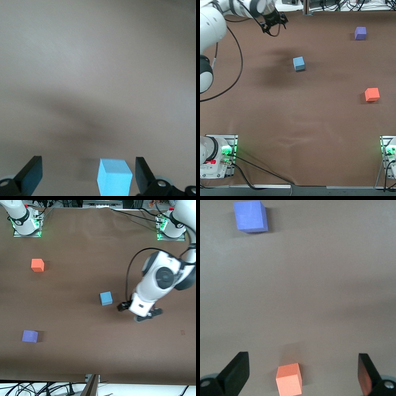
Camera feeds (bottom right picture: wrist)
What three-part shift, in the hand's frame, reaches the purple block at (250, 216)? Give it in centimetres. Use signs: + is right and down and forward. -> [-14.0, -19.4, +28.4]
Which side of the fingers is the orange block at (289, 380) on, and how far over? Give it in centimetres. Use signs: + is right. -> -6.3
vertical gripper-frame offset to the orange block at (289, 380)? Give it in centimetres. Use signs: + is down. -> +23.1
What distance along the pointing axis separates the jaws from the orange block at (289, 380)? Give it in centimetres. -> 32.1
